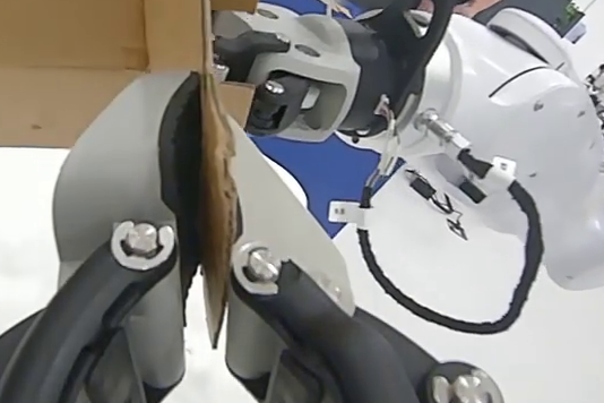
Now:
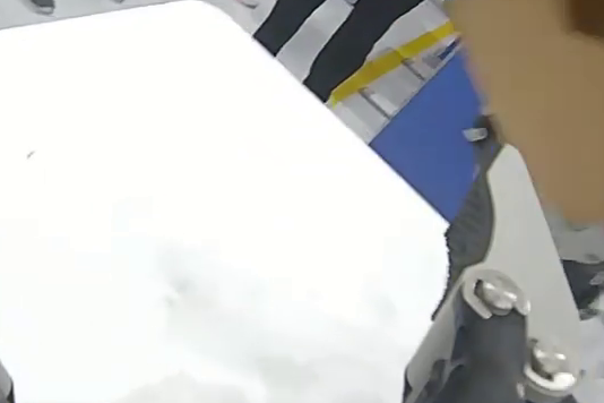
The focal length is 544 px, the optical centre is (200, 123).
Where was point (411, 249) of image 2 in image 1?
hidden
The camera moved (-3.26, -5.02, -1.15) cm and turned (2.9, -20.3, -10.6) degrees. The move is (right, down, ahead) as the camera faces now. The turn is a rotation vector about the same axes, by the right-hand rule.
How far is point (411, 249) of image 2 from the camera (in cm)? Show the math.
Same point in image 1: hidden, so can't triangulate
Estimated depth ≈ 62.2 cm
